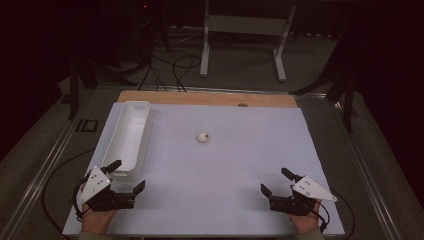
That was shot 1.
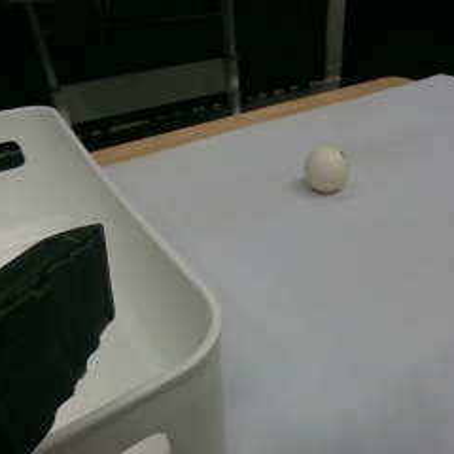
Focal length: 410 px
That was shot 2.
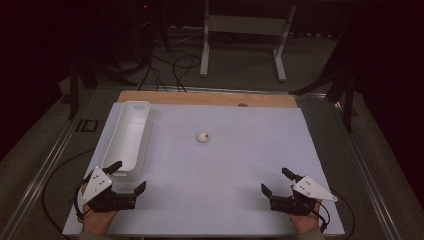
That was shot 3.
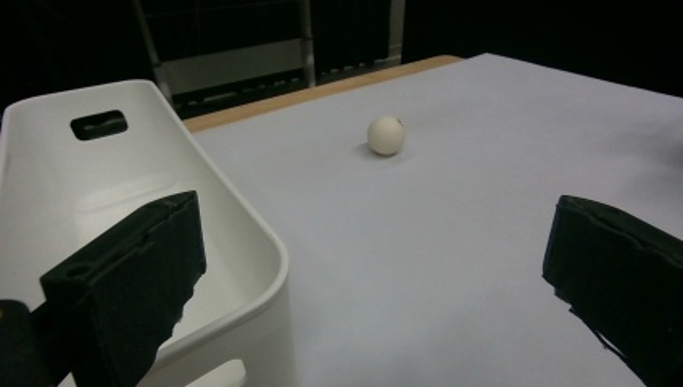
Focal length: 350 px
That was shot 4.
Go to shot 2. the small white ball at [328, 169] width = 0.038 meters
